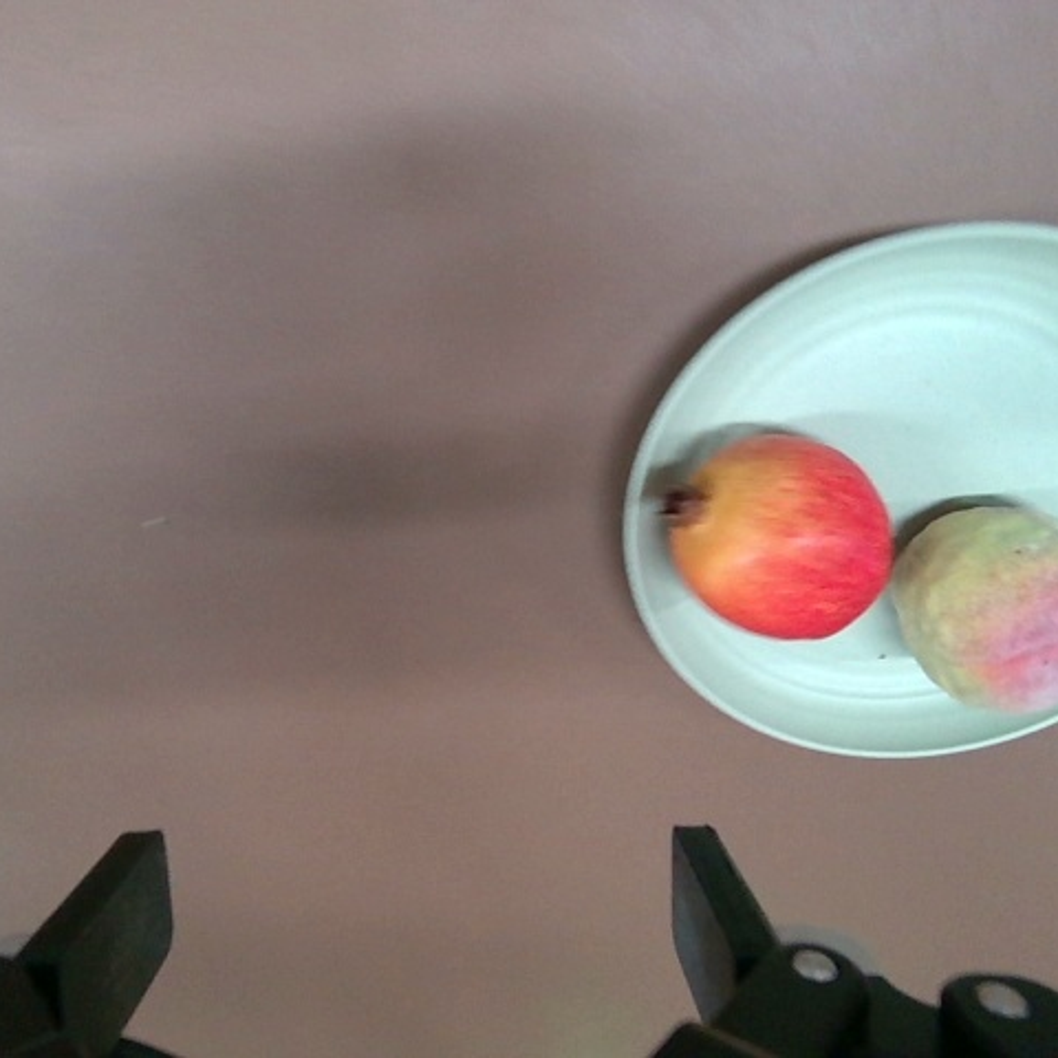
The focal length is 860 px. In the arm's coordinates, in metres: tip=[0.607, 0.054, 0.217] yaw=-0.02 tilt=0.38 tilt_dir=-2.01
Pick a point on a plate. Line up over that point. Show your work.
Plate: at (1001, 329)
Going straight down, the gripper lands at: (531, 441)
Error right in the image ≈ 0.173 m
Error up in the image ≈ 0.053 m
Image right, in the arm's axes = (cos(yaw), sin(yaw)) = (cos(-0.02), sin(-0.02)) = (1.000, -0.020)
Image up, in the arm's axes = (-sin(yaw), cos(yaw)) = (0.020, 1.000)
Move = error right × image right + error up × image up = 0.173 × (1.000, -0.020) + 0.053 × (0.020, 1.000) = (0.174, 0.050) m
New position = tip + move = (0.607, 0.054) + (0.174, 0.050) = (0.781, 0.104) m
Distance to move = √(0.174² + 0.050²) = 0.181 m
Already lined up (within 0.02 m)? 0.181 ≥ 0.02, so no
